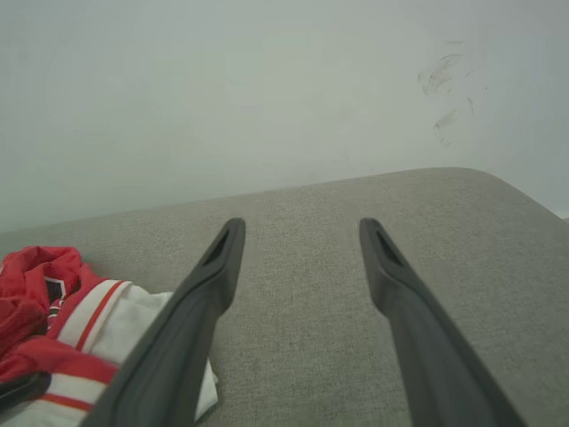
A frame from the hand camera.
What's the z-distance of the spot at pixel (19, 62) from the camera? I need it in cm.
Around 50.3 centimeters.

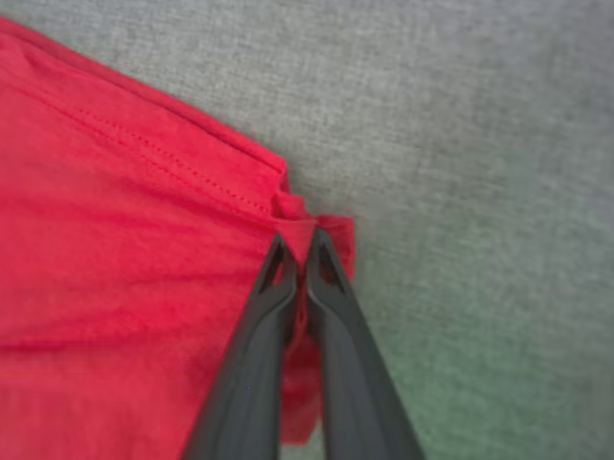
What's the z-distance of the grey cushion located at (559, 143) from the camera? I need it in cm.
Around 11.2 centimeters.

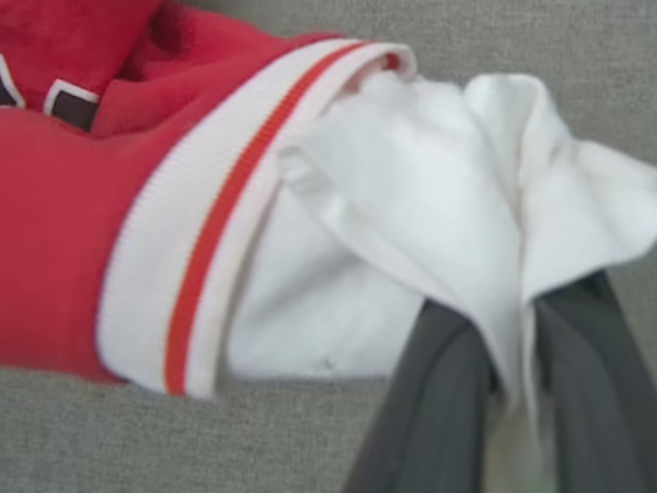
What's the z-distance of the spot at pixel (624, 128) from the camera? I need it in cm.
Around 20.8 centimeters.

